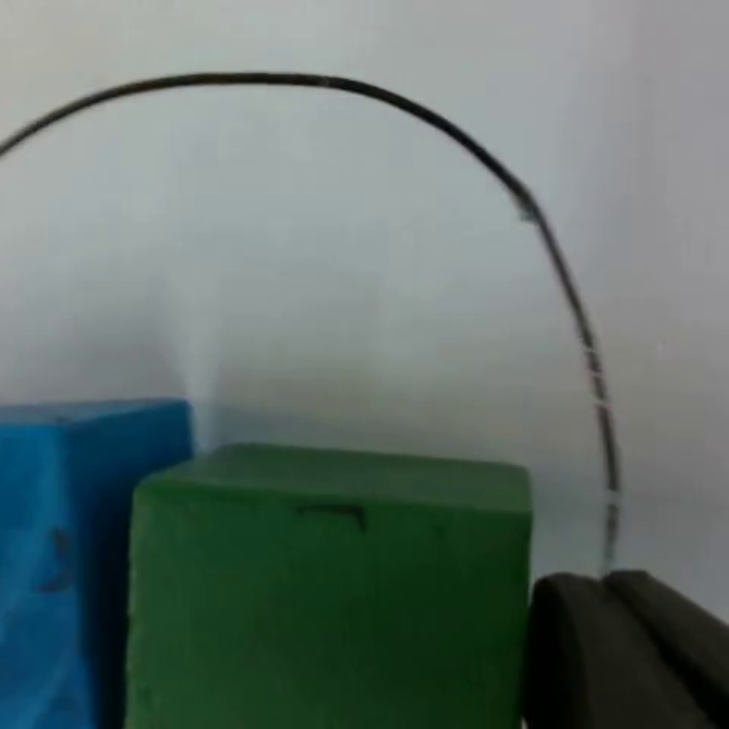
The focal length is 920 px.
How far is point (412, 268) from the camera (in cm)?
15.6
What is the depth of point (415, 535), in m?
0.102
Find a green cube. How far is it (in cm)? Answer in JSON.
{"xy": [319, 588], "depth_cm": 10.4}
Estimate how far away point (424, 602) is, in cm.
10.2
